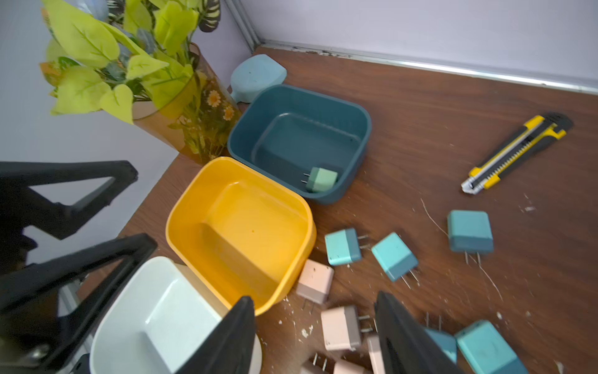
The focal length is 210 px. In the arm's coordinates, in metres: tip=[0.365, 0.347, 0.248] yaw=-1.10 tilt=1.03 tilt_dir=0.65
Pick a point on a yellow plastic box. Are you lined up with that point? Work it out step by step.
Yellow plastic box: pixel (241, 227)
Going straight down, the gripper lands at: (356, 317)
Error right in the picture: about -0.199 m
Error up in the picture: about 0.136 m
Picture right, in the arm's axes = (cos(yaw), sin(yaw)) = (cos(-1.10), sin(-1.10)) = (0.454, -0.891)
Picture up, in the arm's axes = (-sin(yaw), cos(yaw)) = (0.891, 0.454)
Move = error right * picture right + error up * picture up = -0.199 * (0.454, -0.891) + 0.136 * (0.891, 0.454) = (0.031, 0.239) m
Goal = tip + move = (0.365, 0.347) + (0.031, 0.239) = (0.396, 0.586) m
Length of the move = sqrt(0.031^2 + 0.239^2) = 0.241 m
Lined up (within 0.02 m)? 0.241 >= 0.02, so no
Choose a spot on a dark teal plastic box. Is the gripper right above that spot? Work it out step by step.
Dark teal plastic box: pixel (300, 129)
Going straight down, the gripper lands at: (356, 317)
Error right in the picture: about -0.079 m
Error up in the picture: about 0.321 m
Picture right, in the arm's axes = (cos(yaw), sin(yaw)) = (cos(-1.10), sin(-1.10)) = (0.454, -0.891)
Picture up, in the arm's axes = (-sin(yaw), cos(yaw)) = (0.891, 0.454)
Move = error right * picture right + error up * picture up = -0.079 * (0.454, -0.891) + 0.321 * (0.891, 0.454) = (0.250, 0.216) m
Goal = tip + move = (0.365, 0.347) + (0.250, 0.216) = (0.615, 0.563) m
Length of the move = sqrt(0.250^2 + 0.216^2) = 0.330 m
Lined up (within 0.02 m)? 0.330 >= 0.02, so no
